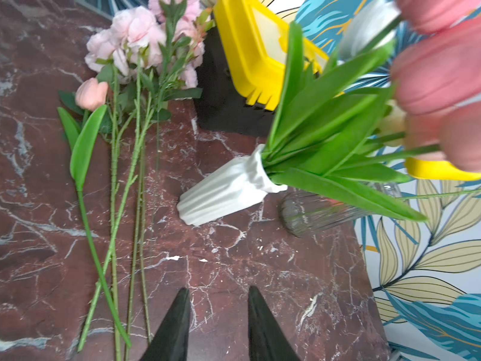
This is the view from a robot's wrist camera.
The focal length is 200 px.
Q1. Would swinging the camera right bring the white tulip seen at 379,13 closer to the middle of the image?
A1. yes

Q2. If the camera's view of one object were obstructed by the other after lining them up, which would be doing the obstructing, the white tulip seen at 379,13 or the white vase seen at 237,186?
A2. the white tulip

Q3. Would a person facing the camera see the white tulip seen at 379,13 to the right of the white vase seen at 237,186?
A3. no

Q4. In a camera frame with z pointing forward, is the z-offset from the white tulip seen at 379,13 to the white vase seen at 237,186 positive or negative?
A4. positive

